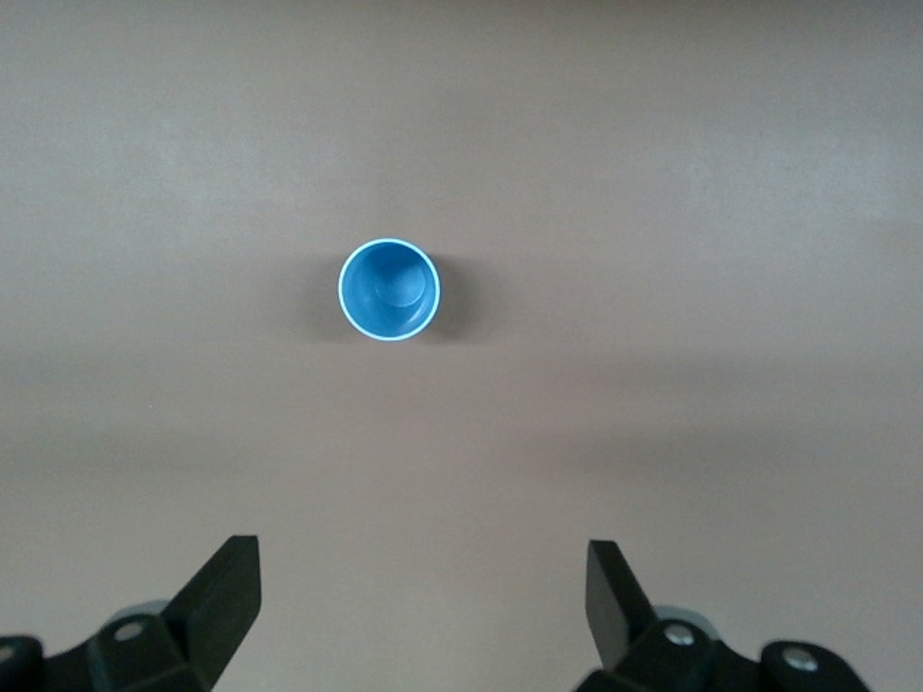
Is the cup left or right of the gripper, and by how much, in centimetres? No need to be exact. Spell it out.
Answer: Left by six centimetres.
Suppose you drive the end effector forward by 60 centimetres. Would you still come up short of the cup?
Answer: No.
